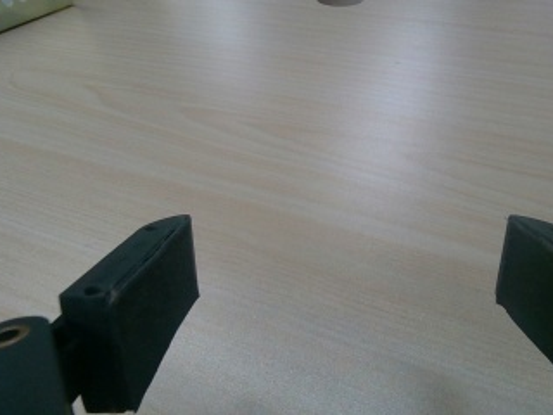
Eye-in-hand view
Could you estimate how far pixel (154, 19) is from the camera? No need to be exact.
0.38 m
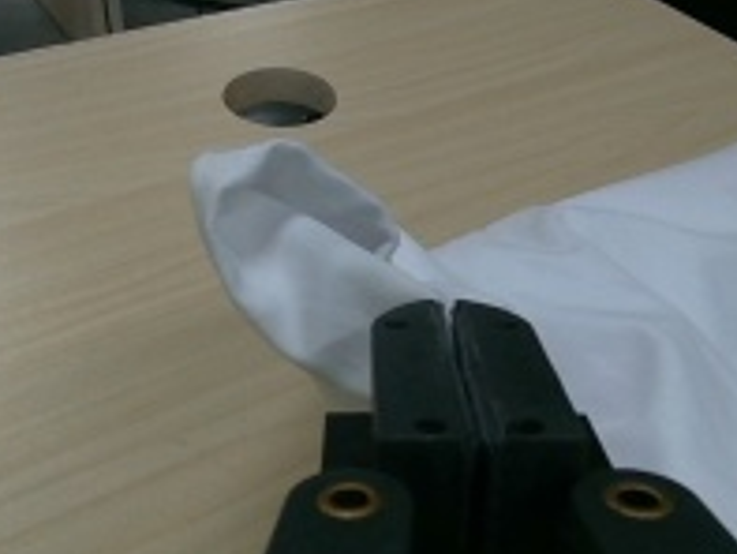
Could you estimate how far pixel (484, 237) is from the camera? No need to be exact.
0.28 m
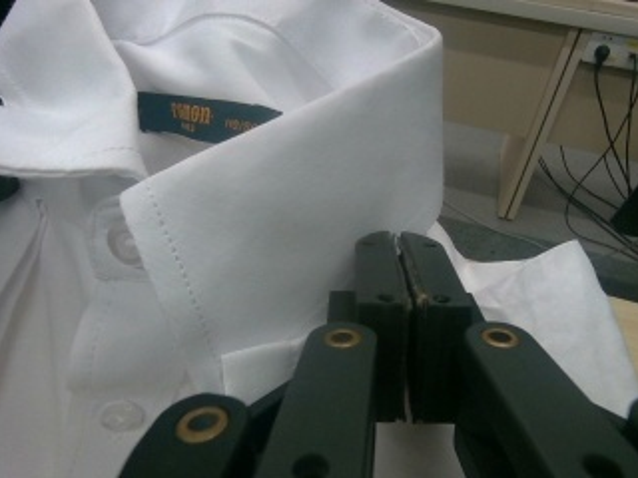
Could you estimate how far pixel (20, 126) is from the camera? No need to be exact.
0.09 m
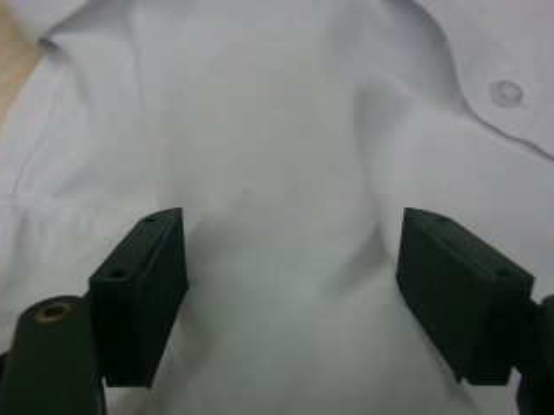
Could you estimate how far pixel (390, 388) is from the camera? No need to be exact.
0.09 m
